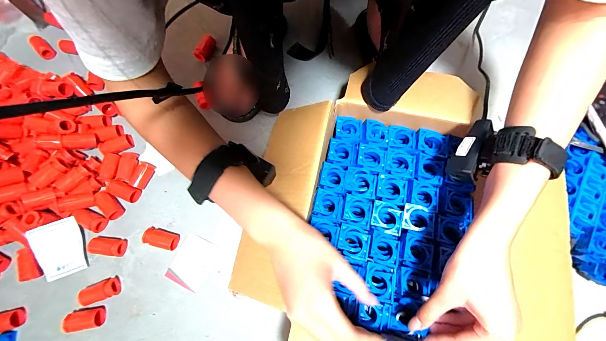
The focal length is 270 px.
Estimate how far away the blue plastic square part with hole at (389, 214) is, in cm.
36.2
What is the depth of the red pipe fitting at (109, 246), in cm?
39.7
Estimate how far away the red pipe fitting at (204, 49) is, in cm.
49.7
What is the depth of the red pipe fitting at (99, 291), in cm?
37.9
